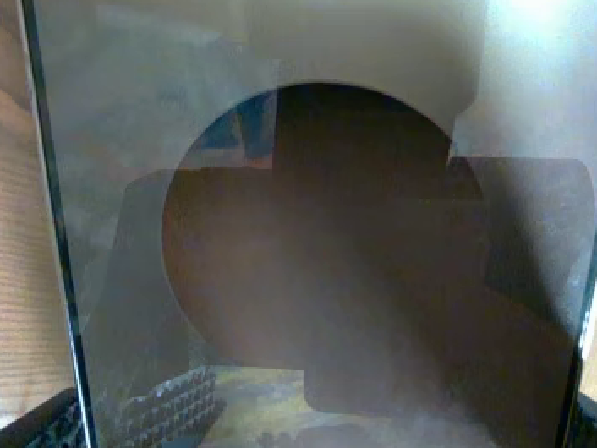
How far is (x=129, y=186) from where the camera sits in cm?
7.8

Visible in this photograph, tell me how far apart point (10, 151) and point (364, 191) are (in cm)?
28.2

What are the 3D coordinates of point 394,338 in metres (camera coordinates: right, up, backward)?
(0.015, -0.017, -0.083)

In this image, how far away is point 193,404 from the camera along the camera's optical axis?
3.49 inches

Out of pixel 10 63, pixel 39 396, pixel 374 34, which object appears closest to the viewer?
pixel 374 34

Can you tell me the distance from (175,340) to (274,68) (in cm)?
4.3

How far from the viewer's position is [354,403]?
0.285ft

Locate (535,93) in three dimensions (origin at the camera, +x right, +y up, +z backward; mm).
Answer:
(31, 17, -70)

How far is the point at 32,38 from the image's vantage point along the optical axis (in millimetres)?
73

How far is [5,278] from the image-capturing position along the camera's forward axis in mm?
328

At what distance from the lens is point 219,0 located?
7.0 cm

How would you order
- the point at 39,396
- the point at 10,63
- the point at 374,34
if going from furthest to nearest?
1. the point at 39,396
2. the point at 10,63
3. the point at 374,34

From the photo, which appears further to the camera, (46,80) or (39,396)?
(39,396)

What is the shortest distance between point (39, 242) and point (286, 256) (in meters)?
0.30

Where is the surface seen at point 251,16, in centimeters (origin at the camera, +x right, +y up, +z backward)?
(-0.6, 2.7, -7.1)

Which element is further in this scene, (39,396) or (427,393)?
(39,396)

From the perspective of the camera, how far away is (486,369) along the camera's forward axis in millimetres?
83

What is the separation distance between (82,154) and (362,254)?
0.136ft

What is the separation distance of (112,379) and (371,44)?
6.4 cm

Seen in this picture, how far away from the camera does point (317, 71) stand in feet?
0.24

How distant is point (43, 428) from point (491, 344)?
6.8 centimetres

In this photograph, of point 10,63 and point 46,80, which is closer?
point 46,80

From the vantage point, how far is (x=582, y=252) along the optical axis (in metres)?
0.08
